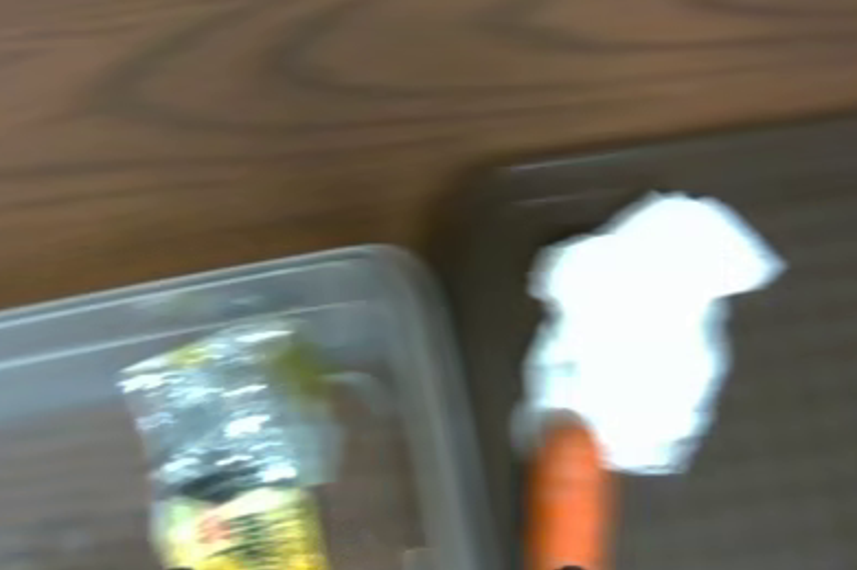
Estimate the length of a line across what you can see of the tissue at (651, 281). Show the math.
Actual span ≈ 10.1 cm
Endpoints: (586, 421), (690, 199)
Span in pixels = √((690 − 586)² + (421 − 199)²) = 245 px
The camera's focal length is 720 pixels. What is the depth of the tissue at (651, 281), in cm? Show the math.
Distance = focal length × actual span ÷ span in pixels = 720 × 10.1 ÷ 245 = 29.7 cm
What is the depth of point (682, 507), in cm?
28.0
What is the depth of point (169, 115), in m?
0.34
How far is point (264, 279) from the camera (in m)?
0.22
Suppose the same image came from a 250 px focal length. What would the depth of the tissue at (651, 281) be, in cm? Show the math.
Distance = focal length × actual span ÷ span in pixels = 250 × 10.1 ÷ 245 = 10.3 cm
